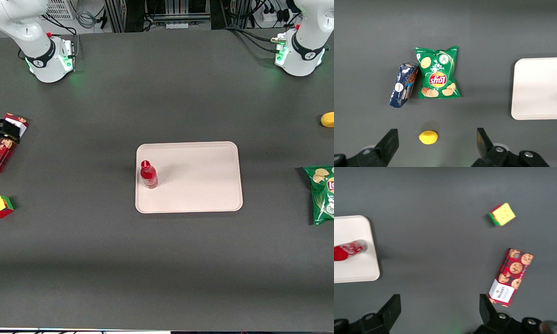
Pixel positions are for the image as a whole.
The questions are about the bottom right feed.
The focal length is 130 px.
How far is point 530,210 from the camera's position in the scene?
50.1 cm

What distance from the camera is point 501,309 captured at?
2.005ft

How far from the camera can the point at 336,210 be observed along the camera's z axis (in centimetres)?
49.9

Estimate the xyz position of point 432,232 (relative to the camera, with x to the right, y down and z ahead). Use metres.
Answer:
(-0.057, -0.071, 0.521)

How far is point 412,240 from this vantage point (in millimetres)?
530

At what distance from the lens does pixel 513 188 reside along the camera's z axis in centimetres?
48.2

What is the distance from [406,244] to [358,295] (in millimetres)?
327

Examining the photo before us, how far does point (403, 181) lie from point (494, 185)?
0.328 m

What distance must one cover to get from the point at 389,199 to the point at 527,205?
50.9cm

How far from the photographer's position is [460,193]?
0.485 metres

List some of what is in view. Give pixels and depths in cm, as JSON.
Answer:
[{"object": "tray", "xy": [352, 268], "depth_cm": 55.6}]

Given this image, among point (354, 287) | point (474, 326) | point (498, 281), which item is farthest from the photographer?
point (474, 326)

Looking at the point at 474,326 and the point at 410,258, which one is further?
the point at 474,326

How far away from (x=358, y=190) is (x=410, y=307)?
515mm

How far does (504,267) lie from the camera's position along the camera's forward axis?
1.726 ft

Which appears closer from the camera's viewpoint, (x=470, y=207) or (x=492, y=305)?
(x=492, y=305)

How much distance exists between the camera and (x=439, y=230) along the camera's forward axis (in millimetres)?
519

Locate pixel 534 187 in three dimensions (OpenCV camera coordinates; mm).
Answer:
(315, -228, 481)
